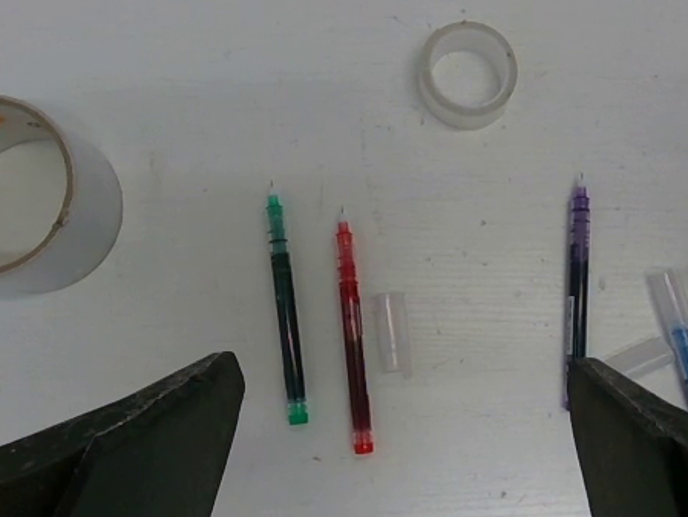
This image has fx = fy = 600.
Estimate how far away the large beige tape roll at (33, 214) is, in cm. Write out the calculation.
True size ≈ 8.6 cm
Endpoints: (33, 108), (33, 292)
Apparent size = 292 − 108 = 184 px
Depth = focal length × true size ÷ apparent size = 600 × 8.6 ÷ 184 = 28.0 cm
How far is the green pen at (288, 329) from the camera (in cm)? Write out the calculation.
True size ≈ 11.6 cm
Endpoints: (273, 193), (299, 423)
Apparent size = √((299 − 273)² + (423 − 193)²) = 231 px
Depth = focal length × true size ÷ apparent size = 600 × 11.6 ÷ 231 = 30.1 cm
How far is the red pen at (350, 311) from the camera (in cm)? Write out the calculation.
True size ≈ 12.3 cm
Endpoints: (341, 211), (364, 453)
Apparent size = √((364 − 341)² + (453 − 211)²) = 243 px
Depth = focal length × true size ÷ apparent size = 600 × 12.3 ÷ 243 = 30.4 cm
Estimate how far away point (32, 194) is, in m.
0.31
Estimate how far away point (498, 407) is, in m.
0.30
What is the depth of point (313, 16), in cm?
32.2
